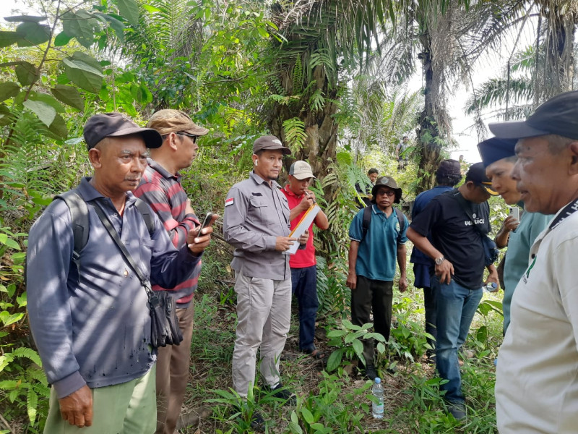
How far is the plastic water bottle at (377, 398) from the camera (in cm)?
317.2
